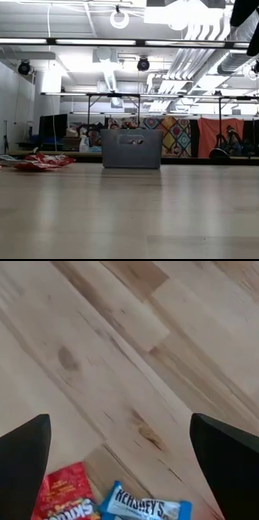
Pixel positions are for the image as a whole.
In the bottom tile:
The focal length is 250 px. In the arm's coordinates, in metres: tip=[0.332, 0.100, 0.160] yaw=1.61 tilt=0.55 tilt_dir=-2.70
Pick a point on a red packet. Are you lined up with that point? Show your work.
Red packet: at (68, 501)
Going straight down, the gripper lands at: (147, 419)
Error right in the image ≈ -0.086 m
Error up in the image ≈ -0.088 m
Image right, in the arm's axes = (cos(yaw), sin(yaw)) = (cos(1.61), sin(1.61)) = (-0.039, 0.999)
Image up, in the arm's axes = (-sin(yaw), cos(yaw)) = (-0.999, -0.039)
Move = error right × image right + error up × image up = -0.086 × (-0.039, 0.999) + (-0.088) × (-0.999, -0.039) = (0.091, -0.082) m
Target = tip + move = (0.332, 0.100) + (0.091, -0.082) = (0.423, 0.018) m
Length of the move = √(0.091² + (-0.082)²) = 0.122 m
Lined up (within 0.02 m)? 0.122 ≥ 0.02, so no
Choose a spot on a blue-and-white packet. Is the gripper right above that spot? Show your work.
Blue-and-white packet: at (146, 507)
Going straight down, the gripper lands at: (147, 419)
Error right in the image ≈ -0.002 m
Error up in the image ≈ -0.087 m
Image right, in the arm's axes = (cos(yaw), sin(yaw)) = (cos(1.61), sin(1.61)) = (-0.039, 0.999)
Image up, in the arm's axes = (-sin(yaw), cos(yaw)) = (-0.999, -0.039)
Move = error right × image right + error up × image up = -0.002 × (-0.039, 0.999) + (-0.087) × (-0.999, -0.039) = (0.087, 0.001) m
Target = tip + move = (0.332, 0.100) + (0.087, 0.001) = (0.419, 0.101) m
Length of the move = √(0.087² + 0.001²) = 0.087 m
Lined up (within 0.02 m)? 0.087 ≥ 0.02, so no
